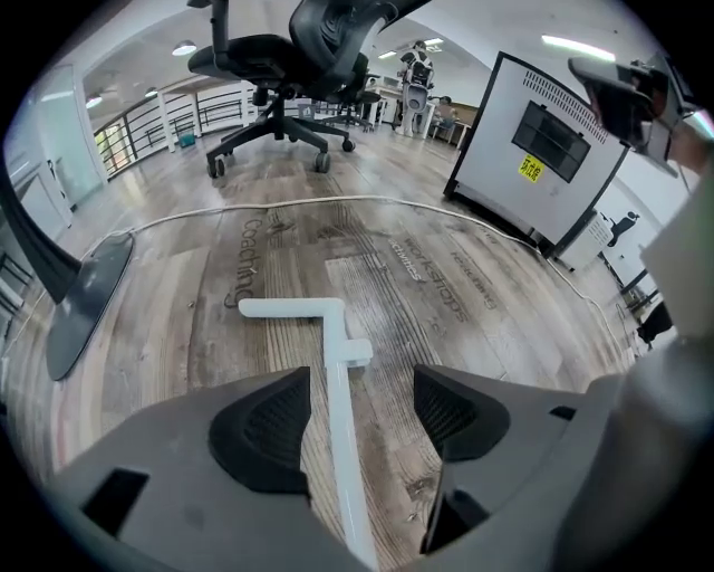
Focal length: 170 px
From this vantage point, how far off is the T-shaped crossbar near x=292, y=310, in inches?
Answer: Estimated at 7.0 in.
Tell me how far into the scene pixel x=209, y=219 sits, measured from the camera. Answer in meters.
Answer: It's about 0.280 m away.
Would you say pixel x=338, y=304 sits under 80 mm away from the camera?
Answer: no
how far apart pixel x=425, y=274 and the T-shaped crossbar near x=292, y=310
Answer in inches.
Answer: Estimated: 8.3 in.
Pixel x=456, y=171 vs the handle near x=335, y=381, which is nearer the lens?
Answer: The handle near x=335, y=381 is in front.
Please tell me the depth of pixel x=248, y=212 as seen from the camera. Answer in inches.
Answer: Pixel x=248, y=212 sits about 12.1 in away.
